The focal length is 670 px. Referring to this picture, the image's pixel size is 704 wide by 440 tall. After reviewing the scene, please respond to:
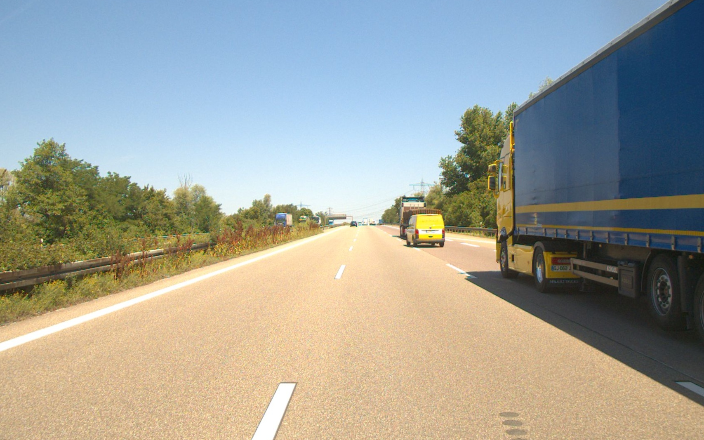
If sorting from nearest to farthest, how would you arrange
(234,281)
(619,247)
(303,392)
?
(303,392), (619,247), (234,281)

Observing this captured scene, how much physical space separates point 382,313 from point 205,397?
17.9 feet

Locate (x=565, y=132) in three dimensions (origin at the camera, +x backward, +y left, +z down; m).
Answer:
(-12.45, -4.02, -1.56)

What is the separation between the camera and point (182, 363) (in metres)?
7.26

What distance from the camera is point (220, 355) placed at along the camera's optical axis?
776cm

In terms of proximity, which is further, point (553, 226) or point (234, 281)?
point (234, 281)

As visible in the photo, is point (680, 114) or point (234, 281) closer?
point (680, 114)

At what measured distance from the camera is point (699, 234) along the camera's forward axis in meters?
7.56

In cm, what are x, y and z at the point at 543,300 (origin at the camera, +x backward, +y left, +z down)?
(-1244, -360, 144)

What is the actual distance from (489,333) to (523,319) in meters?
1.45

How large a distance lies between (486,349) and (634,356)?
5.27 feet

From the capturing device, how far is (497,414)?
5.18 metres

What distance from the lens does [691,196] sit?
7.77 m

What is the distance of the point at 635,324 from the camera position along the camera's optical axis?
941 cm

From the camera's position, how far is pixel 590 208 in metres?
11.2

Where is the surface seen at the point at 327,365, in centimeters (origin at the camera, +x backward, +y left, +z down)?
(-707, 26, 147)

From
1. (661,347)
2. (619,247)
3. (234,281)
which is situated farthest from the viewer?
(234,281)

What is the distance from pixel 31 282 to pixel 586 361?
32.4 feet

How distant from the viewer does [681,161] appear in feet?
26.3

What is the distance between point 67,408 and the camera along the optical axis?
5.52 meters

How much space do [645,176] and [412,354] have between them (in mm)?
4156

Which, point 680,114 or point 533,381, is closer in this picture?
point 533,381

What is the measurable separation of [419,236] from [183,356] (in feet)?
103
